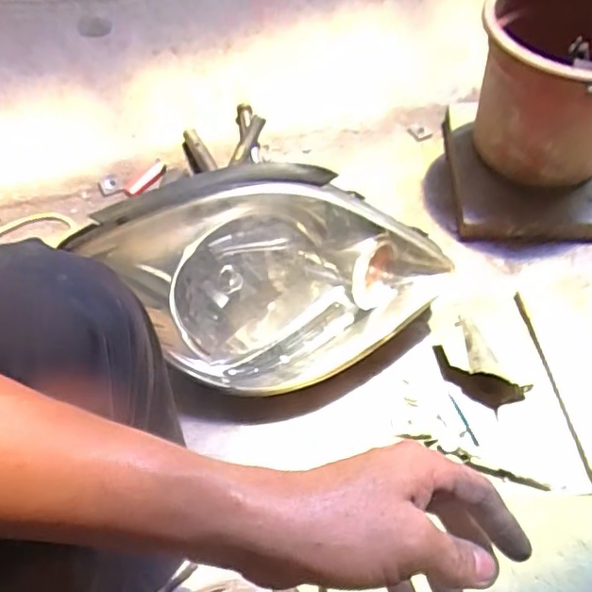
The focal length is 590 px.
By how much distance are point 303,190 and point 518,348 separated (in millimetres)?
367

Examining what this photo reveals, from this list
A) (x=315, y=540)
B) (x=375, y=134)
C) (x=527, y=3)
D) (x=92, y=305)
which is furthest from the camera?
(x=375, y=134)

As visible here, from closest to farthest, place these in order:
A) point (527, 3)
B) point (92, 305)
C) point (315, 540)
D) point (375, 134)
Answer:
point (315, 540), point (92, 305), point (527, 3), point (375, 134)

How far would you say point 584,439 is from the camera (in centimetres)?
71.1

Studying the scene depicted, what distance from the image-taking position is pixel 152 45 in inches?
41.63

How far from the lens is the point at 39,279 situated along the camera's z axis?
30.8cm

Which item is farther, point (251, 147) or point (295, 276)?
point (251, 147)

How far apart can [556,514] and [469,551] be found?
434 mm

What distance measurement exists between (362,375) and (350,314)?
9.2 cm

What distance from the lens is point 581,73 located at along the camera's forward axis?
76.5 centimetres

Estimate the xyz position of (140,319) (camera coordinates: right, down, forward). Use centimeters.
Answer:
(-9.6, 1.5, 36.0)

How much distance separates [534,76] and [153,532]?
2.498 feet

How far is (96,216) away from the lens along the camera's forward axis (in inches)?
25.57

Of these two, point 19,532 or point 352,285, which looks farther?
point 352,285

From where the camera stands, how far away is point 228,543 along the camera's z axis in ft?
0.79

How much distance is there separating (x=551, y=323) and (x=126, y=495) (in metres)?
0.71

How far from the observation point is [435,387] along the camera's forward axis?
767mm

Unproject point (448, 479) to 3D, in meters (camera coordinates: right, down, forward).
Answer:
(0.074, 0.090, 0.282)

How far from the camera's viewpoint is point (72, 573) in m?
0.32

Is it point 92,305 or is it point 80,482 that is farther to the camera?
point 92,305

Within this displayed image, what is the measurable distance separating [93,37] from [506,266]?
2.611 ft

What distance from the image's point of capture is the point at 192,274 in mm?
715

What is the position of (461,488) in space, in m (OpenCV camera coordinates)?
(0.082, 0.096, 0.285)
